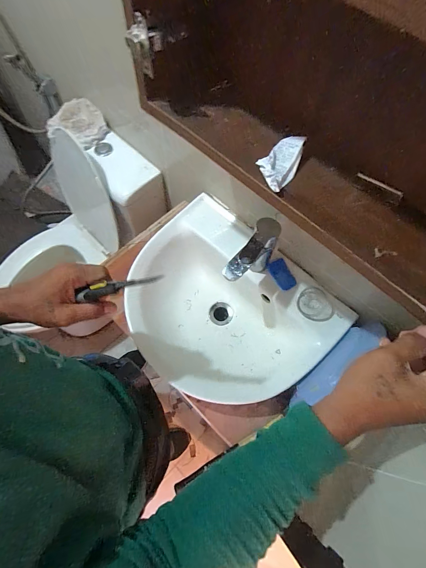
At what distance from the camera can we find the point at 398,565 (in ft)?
1.134

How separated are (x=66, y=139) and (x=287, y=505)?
3.109 ft

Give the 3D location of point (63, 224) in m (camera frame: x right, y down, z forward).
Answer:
(-0.568, -0.226, 1.093)

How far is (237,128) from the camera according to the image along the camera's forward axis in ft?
1.358

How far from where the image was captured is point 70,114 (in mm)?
837

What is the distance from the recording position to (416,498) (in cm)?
39.3

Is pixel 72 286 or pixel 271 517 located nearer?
pixel 271 517

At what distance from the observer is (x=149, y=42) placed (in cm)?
34.5

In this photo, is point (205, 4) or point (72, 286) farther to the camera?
point (205, 4)

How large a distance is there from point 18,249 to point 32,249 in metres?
0.043

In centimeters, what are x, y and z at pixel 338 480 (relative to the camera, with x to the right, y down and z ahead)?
(16.5, 25.7, 37.8)

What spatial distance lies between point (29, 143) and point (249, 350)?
4.936ft

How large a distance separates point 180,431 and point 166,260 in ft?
2.648

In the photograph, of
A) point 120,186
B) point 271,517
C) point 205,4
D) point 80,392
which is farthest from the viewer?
point 120,186

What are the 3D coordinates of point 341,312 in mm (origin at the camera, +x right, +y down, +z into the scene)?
(280, 61, 627)

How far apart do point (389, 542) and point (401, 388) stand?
0.259m

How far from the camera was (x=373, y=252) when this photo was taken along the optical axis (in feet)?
1.109

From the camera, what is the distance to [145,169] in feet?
2.693

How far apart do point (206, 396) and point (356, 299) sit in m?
0.369

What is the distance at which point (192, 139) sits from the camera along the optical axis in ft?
1.339

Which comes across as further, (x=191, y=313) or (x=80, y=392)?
(x=191, y=313)

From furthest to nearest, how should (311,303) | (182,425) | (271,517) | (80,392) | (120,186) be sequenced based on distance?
(182,425)
(120,186)
(311,303)
(80,392)
(271,517)

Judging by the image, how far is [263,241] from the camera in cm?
53.1
